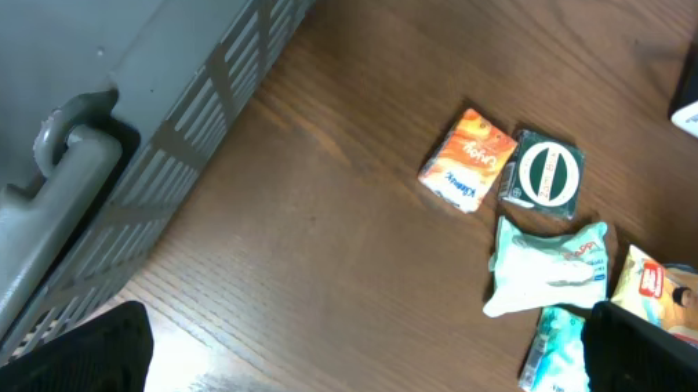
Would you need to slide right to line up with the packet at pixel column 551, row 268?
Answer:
Yes
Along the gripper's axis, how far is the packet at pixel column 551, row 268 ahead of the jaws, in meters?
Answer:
0.223 metres
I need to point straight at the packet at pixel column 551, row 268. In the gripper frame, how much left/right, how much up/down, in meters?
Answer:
0.154 metres to the right, then 0.161 metres down
